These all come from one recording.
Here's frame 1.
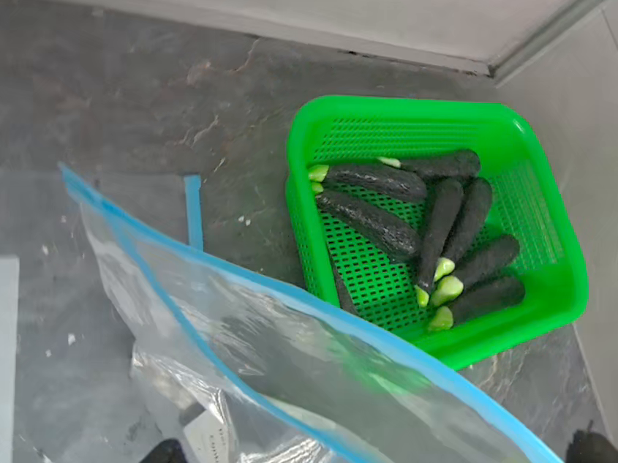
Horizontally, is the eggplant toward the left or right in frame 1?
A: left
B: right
B
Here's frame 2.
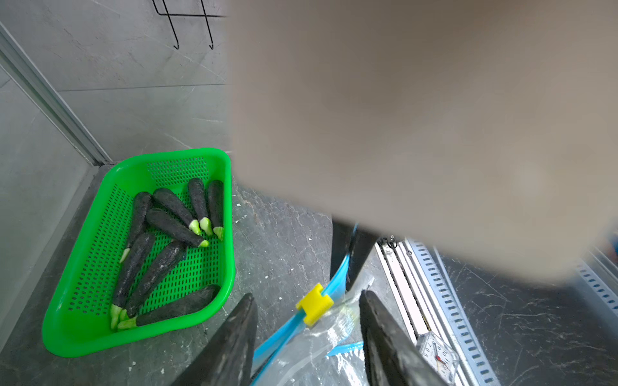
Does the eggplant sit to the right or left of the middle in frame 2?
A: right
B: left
B
